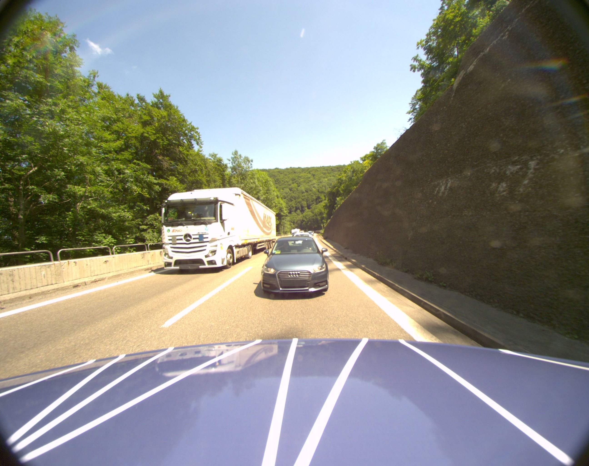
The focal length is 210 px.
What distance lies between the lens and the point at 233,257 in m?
10.2

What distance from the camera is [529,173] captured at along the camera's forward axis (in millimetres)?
3421

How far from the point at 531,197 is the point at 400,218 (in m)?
4.41

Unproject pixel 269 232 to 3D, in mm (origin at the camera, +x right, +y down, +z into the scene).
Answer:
(-2528, -262, 19976)

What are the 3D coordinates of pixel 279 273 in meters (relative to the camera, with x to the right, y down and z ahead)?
(-0.36, 0.87, 4.74)

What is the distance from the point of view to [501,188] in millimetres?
3819

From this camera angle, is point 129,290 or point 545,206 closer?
point 545,206

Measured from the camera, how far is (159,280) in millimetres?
8142

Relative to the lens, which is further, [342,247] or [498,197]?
[342,247]

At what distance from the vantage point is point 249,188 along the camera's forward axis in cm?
4103

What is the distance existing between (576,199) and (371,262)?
6986mm

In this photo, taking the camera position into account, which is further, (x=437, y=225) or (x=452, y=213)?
(x=437, y=225)

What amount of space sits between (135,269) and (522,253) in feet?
43.0

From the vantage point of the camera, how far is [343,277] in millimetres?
7471

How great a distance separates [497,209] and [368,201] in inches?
346

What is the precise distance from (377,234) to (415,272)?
4.15m

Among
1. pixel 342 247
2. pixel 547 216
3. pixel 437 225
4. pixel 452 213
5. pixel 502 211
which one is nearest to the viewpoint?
pixel 547 216

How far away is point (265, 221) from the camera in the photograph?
59.5ft

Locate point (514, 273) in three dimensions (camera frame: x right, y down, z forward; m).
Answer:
(3.41, 0.59, 3.22)

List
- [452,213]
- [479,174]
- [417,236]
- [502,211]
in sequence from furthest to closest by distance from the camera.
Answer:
[417,236]
[452,213]
[479,174]
[502,211]

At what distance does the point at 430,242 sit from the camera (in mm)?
5509

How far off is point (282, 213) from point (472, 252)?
6163cm

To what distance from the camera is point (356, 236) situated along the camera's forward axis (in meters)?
13.4
